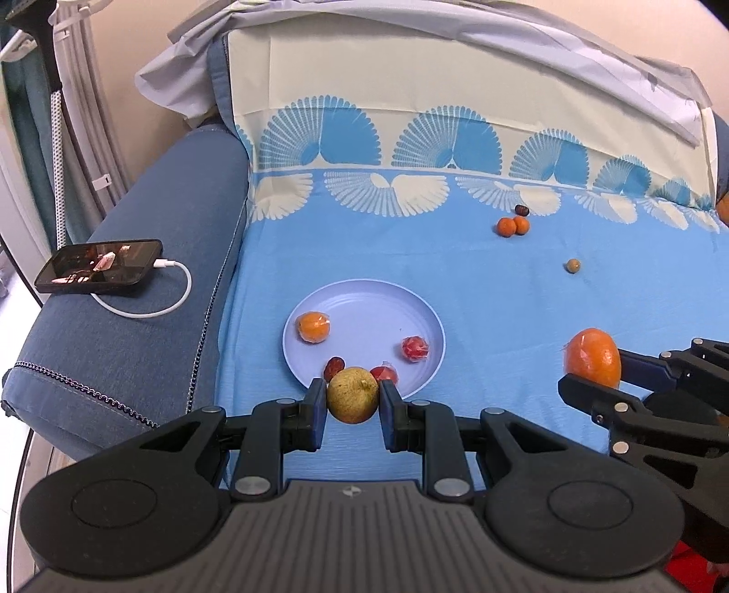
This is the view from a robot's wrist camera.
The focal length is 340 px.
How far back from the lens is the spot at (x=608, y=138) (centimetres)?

67.2 cm

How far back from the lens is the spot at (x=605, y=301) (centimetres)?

47.9 cm

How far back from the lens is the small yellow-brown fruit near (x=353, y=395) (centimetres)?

13.1 cm

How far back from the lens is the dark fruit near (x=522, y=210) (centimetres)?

64.3 cm

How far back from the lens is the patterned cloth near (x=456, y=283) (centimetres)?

51.7 cm

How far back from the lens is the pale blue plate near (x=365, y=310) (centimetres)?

46.7 cm

